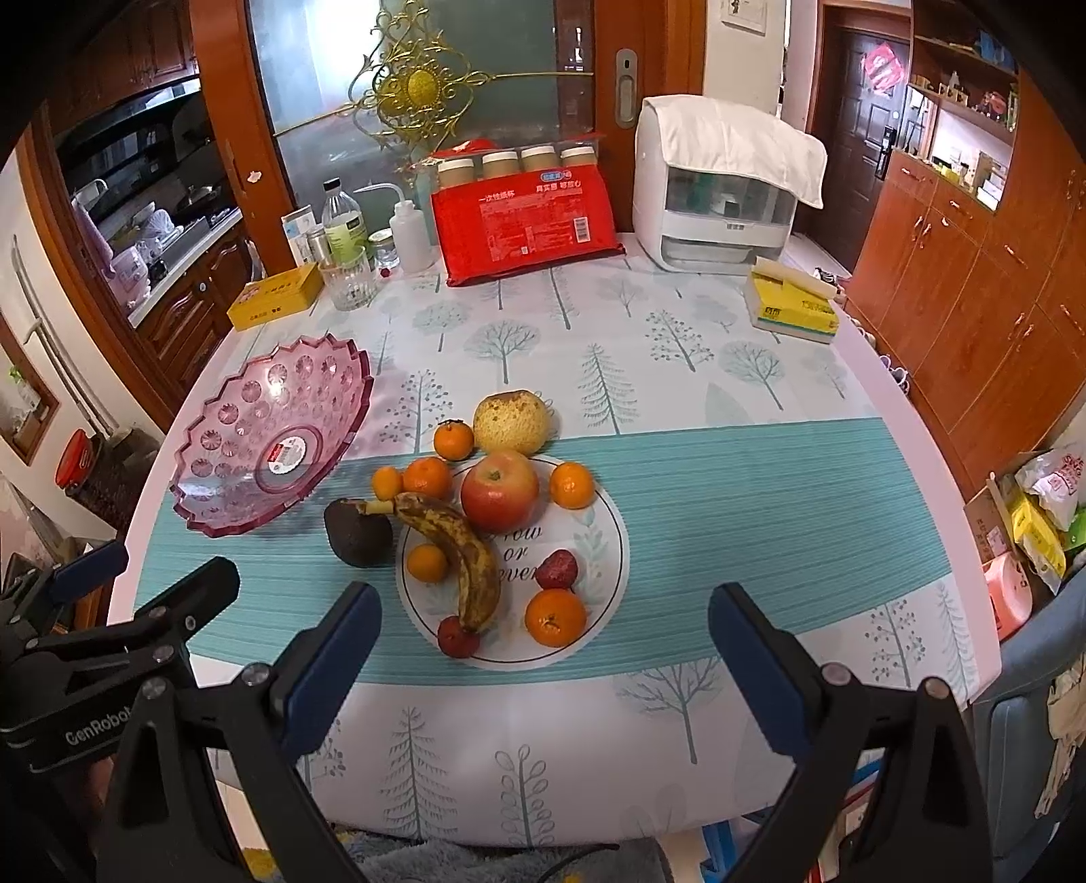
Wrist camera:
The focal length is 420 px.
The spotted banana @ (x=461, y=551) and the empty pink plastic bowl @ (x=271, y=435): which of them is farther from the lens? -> the empty pink plastic bowl
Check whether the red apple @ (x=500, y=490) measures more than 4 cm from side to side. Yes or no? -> yes
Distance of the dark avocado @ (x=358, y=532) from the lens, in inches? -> 12 in
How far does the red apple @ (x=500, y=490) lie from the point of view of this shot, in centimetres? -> 33 cm
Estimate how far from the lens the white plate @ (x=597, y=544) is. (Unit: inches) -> 14 in
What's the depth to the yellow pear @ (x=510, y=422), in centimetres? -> 37 cm
